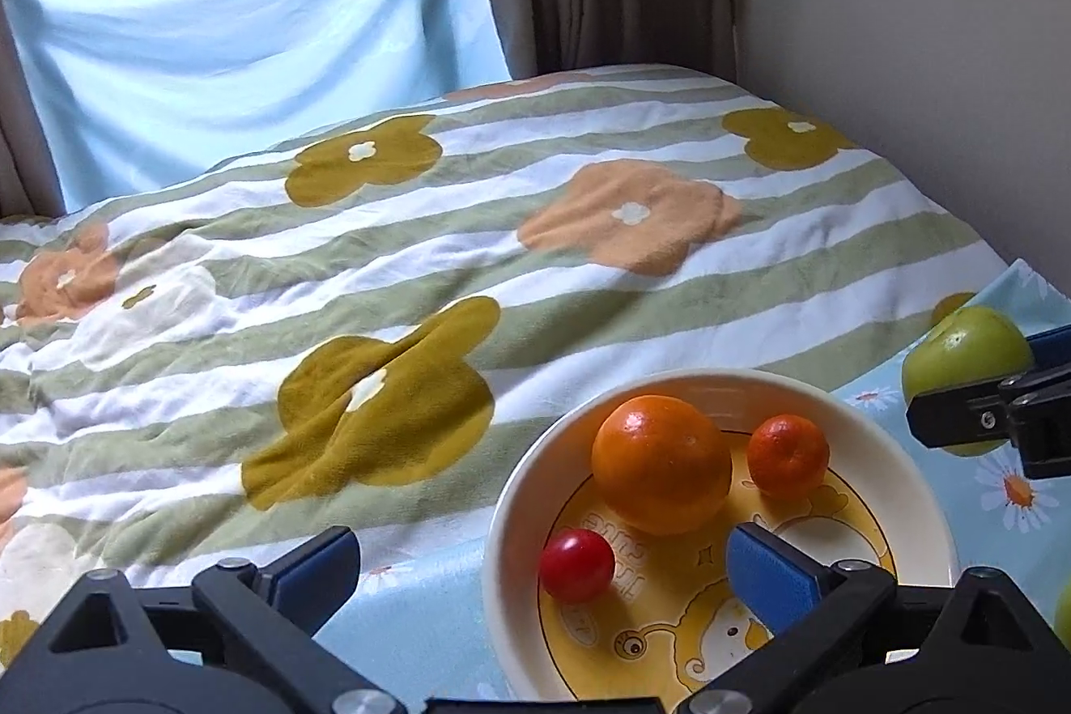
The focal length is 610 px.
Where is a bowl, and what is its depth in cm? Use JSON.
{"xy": [723, 392], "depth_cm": 28.3}
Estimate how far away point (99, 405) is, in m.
0.62
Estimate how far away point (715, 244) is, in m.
0.70
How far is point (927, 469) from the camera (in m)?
0.28
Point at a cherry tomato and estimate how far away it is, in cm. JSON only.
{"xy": [575, 565], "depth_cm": 22.9}
